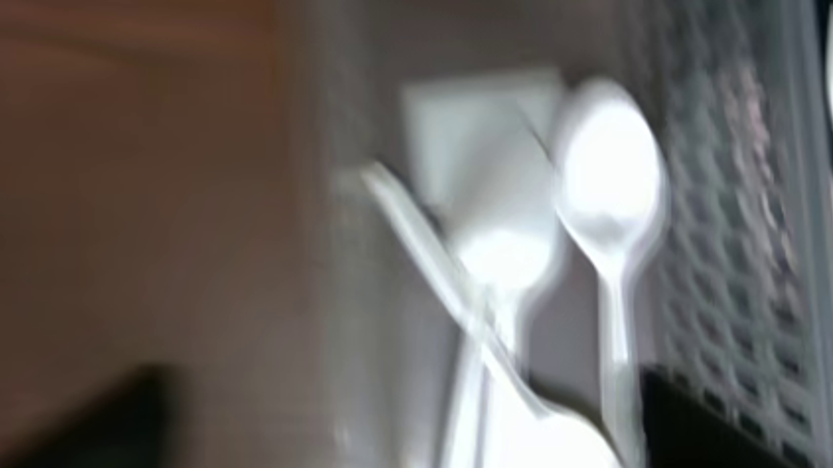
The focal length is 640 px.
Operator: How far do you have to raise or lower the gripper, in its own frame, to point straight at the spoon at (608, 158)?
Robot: 1.0 in down
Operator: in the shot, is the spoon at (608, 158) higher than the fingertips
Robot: Yes
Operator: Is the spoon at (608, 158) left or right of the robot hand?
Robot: Right
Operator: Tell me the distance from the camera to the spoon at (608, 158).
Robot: 9.0 in
